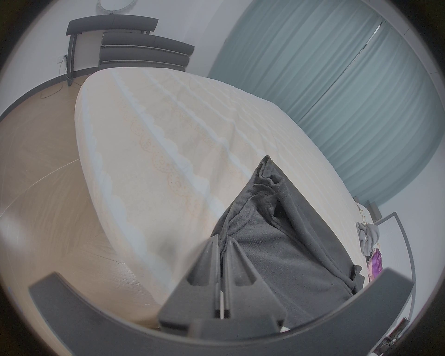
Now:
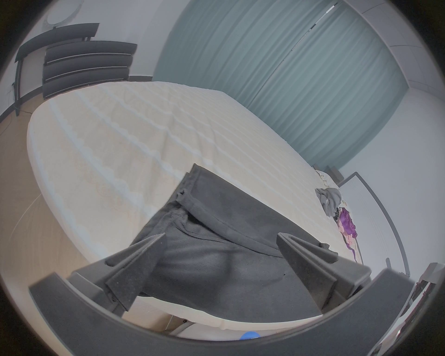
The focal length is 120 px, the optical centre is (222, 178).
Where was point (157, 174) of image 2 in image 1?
[225, 163]
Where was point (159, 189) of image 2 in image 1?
[226, 180]
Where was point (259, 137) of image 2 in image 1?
[310, 155]
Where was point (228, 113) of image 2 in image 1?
[283, 124]
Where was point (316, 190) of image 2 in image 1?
[357, 224]
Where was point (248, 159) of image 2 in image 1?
[305, 174]
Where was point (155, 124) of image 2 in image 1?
[222, 115]
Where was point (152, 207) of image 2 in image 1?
[216, 199]
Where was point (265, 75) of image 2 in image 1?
[317, 93]
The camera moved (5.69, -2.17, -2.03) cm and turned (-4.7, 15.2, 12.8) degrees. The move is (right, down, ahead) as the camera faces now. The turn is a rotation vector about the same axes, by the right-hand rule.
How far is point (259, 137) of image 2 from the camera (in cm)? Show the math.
Match in image 1: (310, 155)
Lens distortion: too large to triangulate
Estimated depth ≈ 60.9 cm
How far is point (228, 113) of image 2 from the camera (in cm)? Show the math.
Match in image 1: (283, 124)
Lens distortion: too large to triangulate
Estimated depth ≈ 60.2 cm
